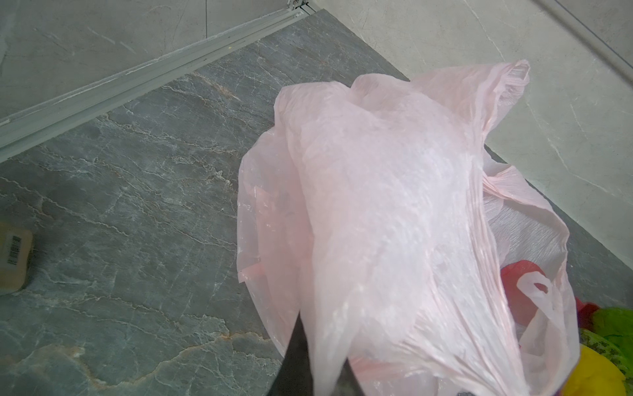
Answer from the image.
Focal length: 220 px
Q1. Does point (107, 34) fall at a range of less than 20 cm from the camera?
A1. No

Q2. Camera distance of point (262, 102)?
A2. 32.4 cm

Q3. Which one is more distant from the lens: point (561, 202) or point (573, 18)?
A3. Point (561, 202)

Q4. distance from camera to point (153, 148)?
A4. 23.7 cm

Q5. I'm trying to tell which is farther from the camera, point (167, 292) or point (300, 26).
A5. Point (300, 26)

